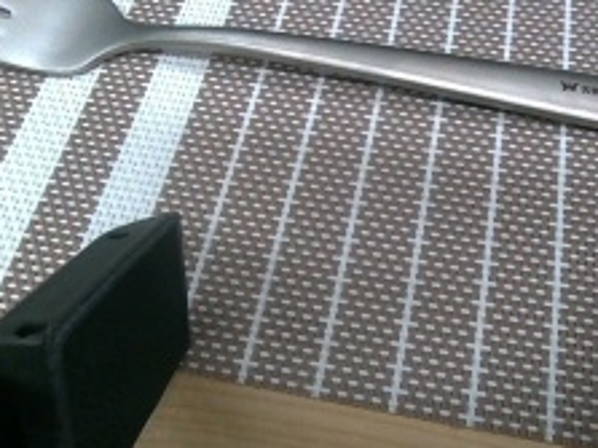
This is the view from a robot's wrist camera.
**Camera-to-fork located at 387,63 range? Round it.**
About 12 cm.

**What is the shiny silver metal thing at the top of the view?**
It is a fork.

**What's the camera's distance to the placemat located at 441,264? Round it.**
About 10 cm.

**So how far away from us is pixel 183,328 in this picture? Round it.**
About 10 cm.

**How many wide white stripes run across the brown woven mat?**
There are two wide white stripes.

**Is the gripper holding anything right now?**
No, the gripper doesn't appear to be holding anything.

